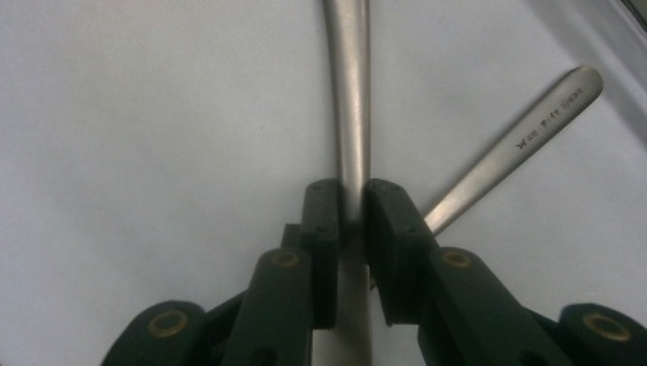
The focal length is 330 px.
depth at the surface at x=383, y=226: 7.8 cm
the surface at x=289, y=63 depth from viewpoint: 11.2 cm
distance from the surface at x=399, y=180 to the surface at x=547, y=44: 6.9 cm
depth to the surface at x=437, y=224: 11.1 cm
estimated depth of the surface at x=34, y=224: 11.2 cm
